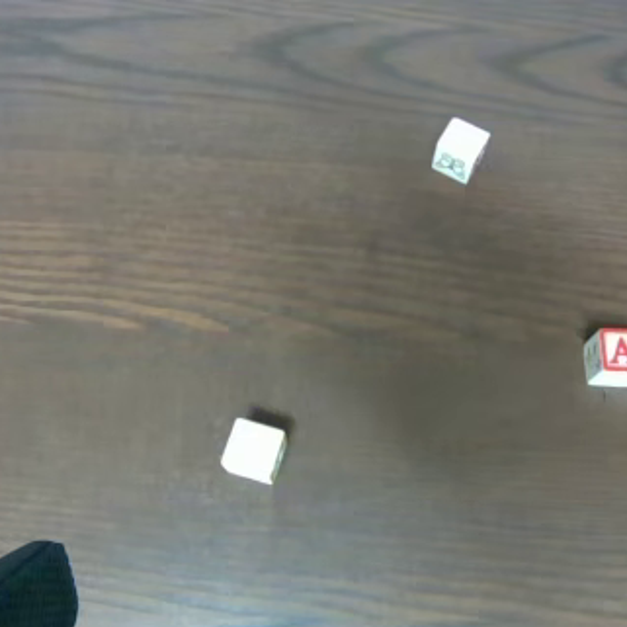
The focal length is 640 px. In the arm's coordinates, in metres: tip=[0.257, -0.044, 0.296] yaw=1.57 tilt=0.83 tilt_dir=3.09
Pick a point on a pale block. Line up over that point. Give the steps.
Pale block: pixel (260, 440)
Where the gripper would land: (328, 592)
Gap right in the picture: about -0.043 m
Gap up in the picture: about 0.085 m
Picture right, in the arm's axes = (cos(yaw), sin(yaw)) = (cos(1.57), sin(1.57)) = (0.001, 1.000)
Picture up, in the arm's axes = (-sin(yaw), cos(yaw)) = (-1.000, 0.001)
Move = gap right * picture right + gap up * picture up = -0.043 * (0.001, 1.000) + 0.085 * (-1.000, 0.001) = (-0.085, -0.043) m
Goal = tip + move = (0.257, -0.044) + (-0.085, -0.043) = (0.172, -0.087) m
Length of the move = sqrt((-0.085)^2 + (-0.043)^2) = 0.095 m
Already lined up (within 0.02 m)? 0.095 >= 0.02, so no
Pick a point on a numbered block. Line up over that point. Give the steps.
Numbered block: pixel (616, 364)
Where the gripper would land: (328, 592)
Gap right in the picture: about 0.181 m
Gap up in the picture: about 0.137 m
Picture right, in the arm's axes = (cos(yaw), sin(yaw)) = (cos(1.57), sin(1.57)) = (0.001, 1.000)
Picture up, in the arm's axes = (-sin(yaw), cos(yaw)) = (-1.000, 0.001)
Move = gap right * picture right + gap up * picture up = 0.181 * (0.001, 1.000) + 0.137 * (-1.000, 0.001) = (-0.137, 0.181) m
Goal = tip + move = (0.257, -0.044) + (-0.137, 0.181) = (0.120, 0.137) m
Length of the move = sqrt((-0.137)^2 + 0.181^2) = 0.227 m
Already lined up (within 0.02 m)? 0.227 >= 0.02, so no
